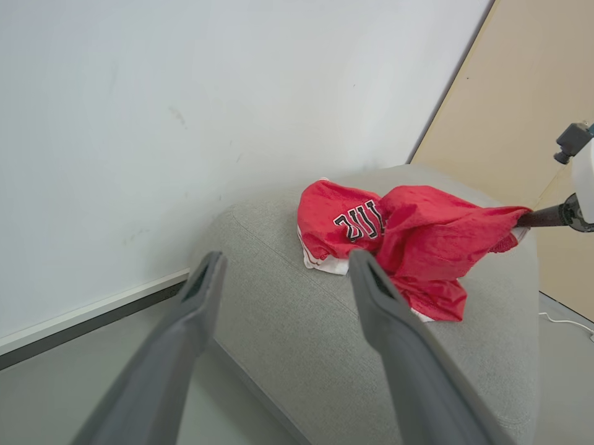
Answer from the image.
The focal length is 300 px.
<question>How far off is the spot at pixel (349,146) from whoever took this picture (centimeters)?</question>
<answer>I'd estimate 108.3 centimeters.</answer>
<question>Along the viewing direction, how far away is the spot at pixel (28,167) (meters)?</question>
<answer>Close to 0.363 meters.</answer>
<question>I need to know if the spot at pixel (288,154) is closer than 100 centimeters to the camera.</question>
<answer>yes</answer>
